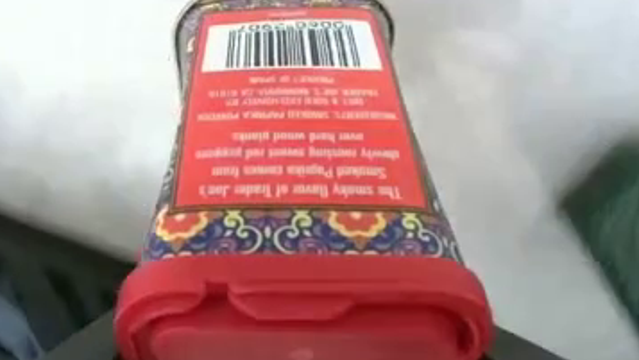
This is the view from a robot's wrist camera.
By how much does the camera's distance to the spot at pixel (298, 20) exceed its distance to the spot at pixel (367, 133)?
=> My estimate is 23 millimeters.
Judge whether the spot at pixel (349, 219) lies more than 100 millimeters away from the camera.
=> No.
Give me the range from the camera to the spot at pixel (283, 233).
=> Approximately 70 millimeters.
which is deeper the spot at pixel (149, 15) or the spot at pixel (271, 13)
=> That would be the spot at pixel (149, 15).
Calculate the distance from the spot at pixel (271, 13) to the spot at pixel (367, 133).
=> I'd say 39 millimeters.
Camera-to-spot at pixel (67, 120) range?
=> It's 175 millimeters away.
